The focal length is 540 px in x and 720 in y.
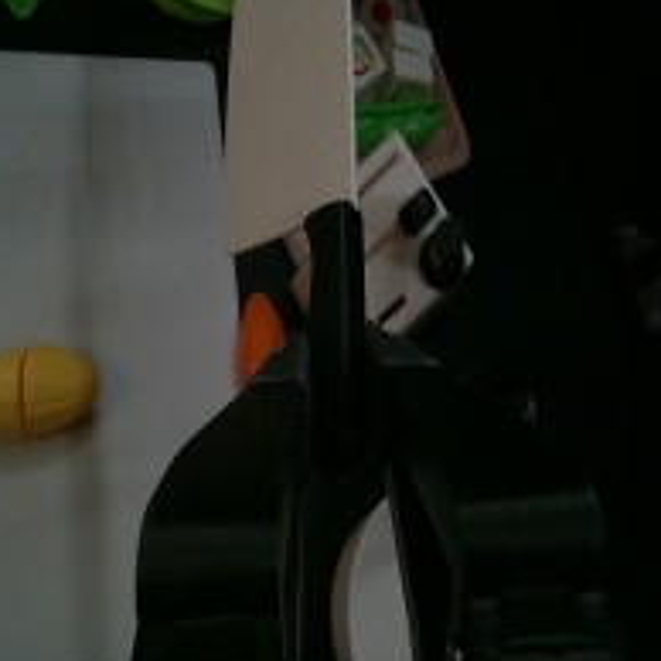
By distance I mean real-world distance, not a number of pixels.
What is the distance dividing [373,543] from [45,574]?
0.623ft

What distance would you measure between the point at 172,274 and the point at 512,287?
282mm

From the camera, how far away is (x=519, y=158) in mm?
515

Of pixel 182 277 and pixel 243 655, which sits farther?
pixel 182 277

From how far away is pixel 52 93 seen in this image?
382mm

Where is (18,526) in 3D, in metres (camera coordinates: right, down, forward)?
(-0.179, 0.084, 0.302)

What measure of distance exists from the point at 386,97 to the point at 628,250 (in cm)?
26.4

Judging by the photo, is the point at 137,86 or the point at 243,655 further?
the point at 137,86

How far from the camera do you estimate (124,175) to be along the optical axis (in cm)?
38.2

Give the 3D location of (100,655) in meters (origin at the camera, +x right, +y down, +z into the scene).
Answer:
(-0.129, 0.136, 0.299)

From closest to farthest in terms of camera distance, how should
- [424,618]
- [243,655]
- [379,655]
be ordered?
[243,655]
[424,618]
[379,655]

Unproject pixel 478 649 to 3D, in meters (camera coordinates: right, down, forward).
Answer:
(0.020, 0.032, 0.074)

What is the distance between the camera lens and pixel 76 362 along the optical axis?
30.8cm

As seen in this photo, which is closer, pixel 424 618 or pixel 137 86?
pixel 424 618

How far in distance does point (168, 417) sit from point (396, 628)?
173 mm

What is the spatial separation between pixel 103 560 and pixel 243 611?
0.914 ft

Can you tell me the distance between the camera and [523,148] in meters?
0.52

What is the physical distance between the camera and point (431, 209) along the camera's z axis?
0.876 ft

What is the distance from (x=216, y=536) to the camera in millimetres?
72

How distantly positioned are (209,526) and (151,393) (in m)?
0.29

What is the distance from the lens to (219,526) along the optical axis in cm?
7.2

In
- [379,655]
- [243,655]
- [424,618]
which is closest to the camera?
[243,655]

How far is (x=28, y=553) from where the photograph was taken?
0.30 meters
